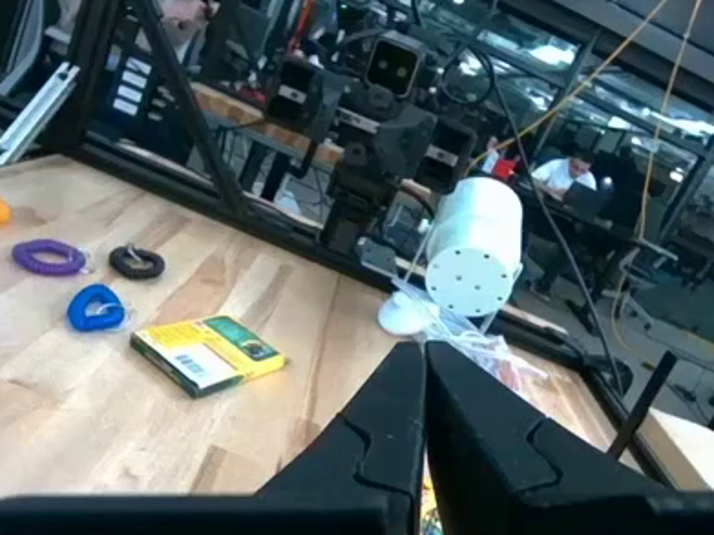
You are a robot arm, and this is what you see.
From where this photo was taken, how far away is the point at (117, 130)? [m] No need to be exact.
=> From the lens, the point at (117, 130) is about 0.75 meters away.
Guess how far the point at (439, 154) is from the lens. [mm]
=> In this image, the depth of the point at (439, 154) is roughly 534 millimeters.
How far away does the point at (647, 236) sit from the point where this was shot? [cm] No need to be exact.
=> The distance from the camera to the point at (647, 236) is 411 centimeters.
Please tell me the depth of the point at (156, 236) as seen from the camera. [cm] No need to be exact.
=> The distance from the camera to the point at (156, 236) is 62 centimeters.
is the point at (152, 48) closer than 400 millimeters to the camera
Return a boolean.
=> false
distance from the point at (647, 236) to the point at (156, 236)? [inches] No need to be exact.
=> The estimated distance from the point at (156, 236) to the point at (647, 236) is 164 inches.
